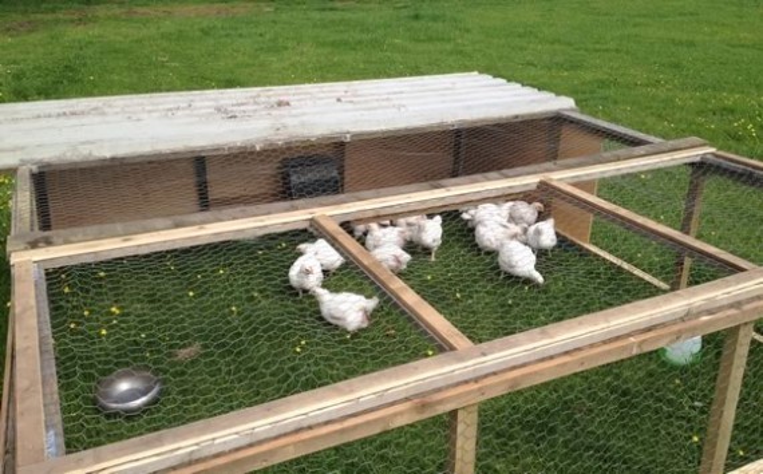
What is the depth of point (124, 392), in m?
2.28
